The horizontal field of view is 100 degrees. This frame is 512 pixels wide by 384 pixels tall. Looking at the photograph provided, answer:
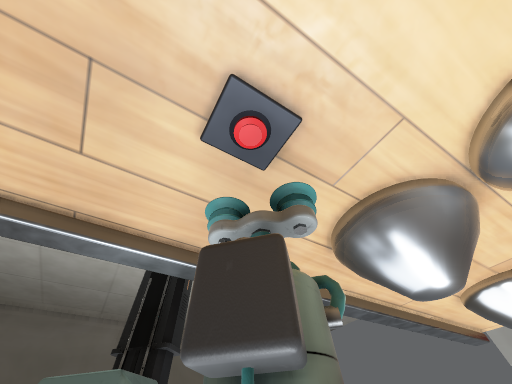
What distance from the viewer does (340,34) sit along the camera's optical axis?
219mm

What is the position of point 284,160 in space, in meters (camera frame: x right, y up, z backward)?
(0.042, 0.046, -0.315)

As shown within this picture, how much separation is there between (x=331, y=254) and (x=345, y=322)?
3578 millimetres

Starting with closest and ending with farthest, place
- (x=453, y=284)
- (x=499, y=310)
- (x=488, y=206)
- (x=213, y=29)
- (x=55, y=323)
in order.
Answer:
(x=213, y=29), (x=453, y=284), (x=488, y=206), (x=499, y=310), (x=55, y=323)

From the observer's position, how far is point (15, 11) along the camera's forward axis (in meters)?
0.198

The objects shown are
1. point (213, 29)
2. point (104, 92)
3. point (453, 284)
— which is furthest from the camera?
point (453, 284)

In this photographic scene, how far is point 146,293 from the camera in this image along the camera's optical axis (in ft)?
3.018

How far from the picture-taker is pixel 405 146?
30.8 cm

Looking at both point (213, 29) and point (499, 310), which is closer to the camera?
point (213, 29)

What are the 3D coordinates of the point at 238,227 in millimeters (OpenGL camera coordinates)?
(-11, -22, -133)

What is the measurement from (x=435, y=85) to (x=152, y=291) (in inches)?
42.83

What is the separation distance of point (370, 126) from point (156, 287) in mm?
1005

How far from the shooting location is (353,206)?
38.1cm

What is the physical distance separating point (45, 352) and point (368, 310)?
3.500 m

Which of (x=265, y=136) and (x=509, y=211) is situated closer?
(x=265, y=136)

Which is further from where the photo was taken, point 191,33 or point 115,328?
point 115,328

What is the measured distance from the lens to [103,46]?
0.218m

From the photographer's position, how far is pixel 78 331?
2633mm

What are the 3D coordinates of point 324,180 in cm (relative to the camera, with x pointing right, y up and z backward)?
(10.9, 1.8, -34.2)

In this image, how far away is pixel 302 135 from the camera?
29.0 cm

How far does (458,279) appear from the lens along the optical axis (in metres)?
0.314

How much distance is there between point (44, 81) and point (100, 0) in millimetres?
113

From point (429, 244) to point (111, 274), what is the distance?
2.595 metres
